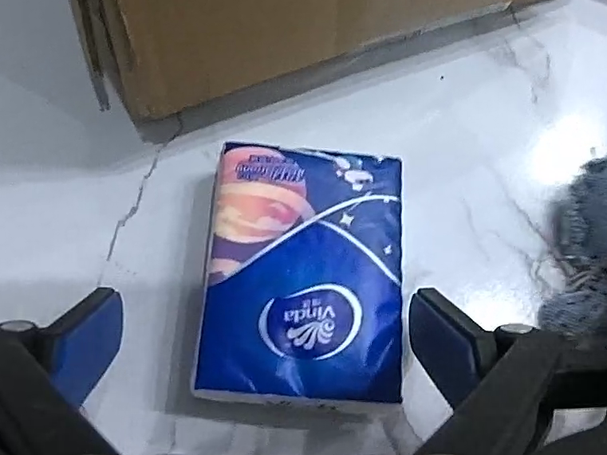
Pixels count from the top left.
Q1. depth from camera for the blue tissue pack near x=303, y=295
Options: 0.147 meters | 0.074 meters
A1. 0.147 meters

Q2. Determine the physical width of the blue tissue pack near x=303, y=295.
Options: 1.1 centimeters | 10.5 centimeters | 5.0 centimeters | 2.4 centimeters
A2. 5.0 centimeters

